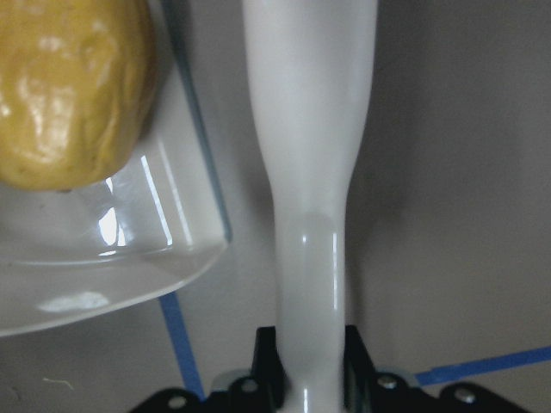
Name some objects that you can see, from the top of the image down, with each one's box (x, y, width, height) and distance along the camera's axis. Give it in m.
- yellow potato: [0, 0, 156, 190]; 0.143 m
- white bowl: [0, 1, 227, 335]; 0.206 m
- blue tape: [158, 293, 47, 107]; 0.219 m
- blue tape: [416, 346, 135, 40]; 0.238 m

